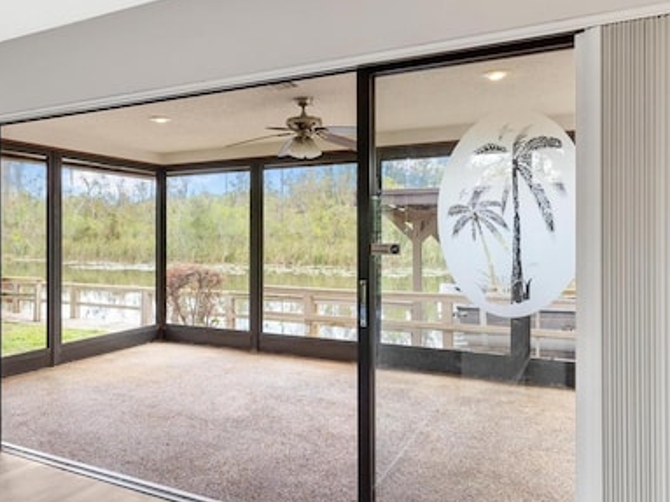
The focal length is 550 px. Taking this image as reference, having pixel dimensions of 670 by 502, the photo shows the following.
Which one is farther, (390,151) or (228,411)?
(228,411)

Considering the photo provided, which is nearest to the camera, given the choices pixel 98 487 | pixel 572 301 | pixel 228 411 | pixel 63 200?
pixel 572 301

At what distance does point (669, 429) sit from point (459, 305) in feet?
2.61

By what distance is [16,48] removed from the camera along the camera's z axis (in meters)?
3.19

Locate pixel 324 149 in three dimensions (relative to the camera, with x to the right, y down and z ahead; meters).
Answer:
(-0.13, -1.04, 5.64)

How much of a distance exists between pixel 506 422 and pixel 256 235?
16.4 ft

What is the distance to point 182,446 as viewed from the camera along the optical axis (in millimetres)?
3651

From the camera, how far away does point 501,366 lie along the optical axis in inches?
92.2

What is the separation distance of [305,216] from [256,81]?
423cm

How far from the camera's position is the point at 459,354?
7.92 ft

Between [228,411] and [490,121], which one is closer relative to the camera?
[490,121]

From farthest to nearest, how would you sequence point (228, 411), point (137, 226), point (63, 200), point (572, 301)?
point (137, 226), point (63, 200), point (228, 411), point (572, 301)

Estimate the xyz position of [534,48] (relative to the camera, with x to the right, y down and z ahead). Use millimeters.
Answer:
(740, -765, 2156)

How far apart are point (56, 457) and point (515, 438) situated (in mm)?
2722

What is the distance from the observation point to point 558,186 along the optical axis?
217cm

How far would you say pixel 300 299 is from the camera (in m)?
6.86

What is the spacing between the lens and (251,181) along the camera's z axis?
7008 mm

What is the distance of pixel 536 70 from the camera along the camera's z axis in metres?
2.18

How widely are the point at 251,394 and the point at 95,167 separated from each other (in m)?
3.59

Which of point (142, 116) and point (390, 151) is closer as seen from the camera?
point (390, 151)

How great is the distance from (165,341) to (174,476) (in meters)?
4.47

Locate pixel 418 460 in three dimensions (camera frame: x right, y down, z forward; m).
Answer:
(0.36, 0.93, 2.51)

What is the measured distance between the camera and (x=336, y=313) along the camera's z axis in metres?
6.69
